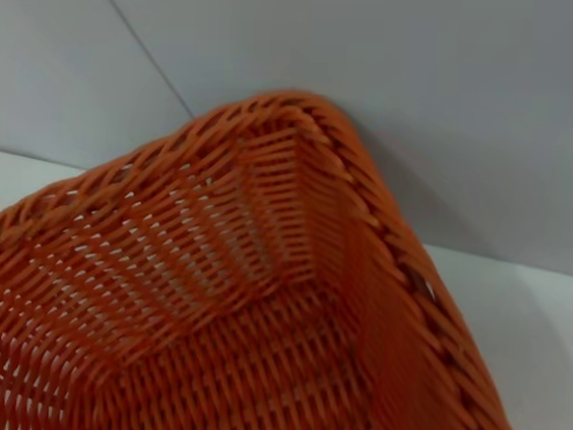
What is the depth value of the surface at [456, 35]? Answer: 21.9 cm
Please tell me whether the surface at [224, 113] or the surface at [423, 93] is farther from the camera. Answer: the surface at [224, 113]
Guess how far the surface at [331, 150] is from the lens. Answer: 27.2 cm
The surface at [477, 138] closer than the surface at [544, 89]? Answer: no
